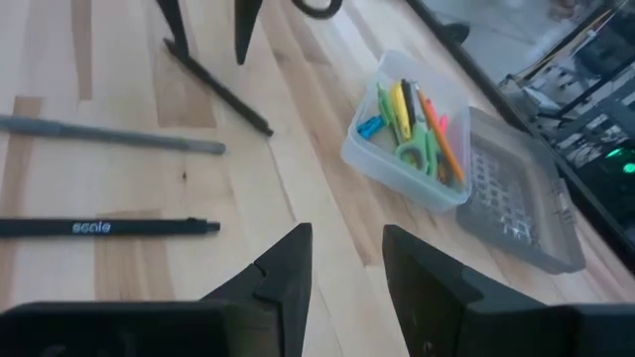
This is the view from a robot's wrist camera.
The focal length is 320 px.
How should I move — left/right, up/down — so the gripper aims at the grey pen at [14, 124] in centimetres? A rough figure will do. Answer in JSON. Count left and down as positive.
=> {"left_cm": 21, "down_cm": -2}
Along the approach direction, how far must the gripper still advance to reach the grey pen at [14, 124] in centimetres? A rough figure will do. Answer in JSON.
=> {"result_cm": 11}
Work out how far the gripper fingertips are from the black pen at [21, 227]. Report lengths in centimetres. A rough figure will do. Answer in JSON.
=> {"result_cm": 18}
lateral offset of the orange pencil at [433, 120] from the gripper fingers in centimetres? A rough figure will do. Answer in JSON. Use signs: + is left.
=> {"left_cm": -13}
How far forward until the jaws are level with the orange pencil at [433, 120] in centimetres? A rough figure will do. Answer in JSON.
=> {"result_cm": 29}
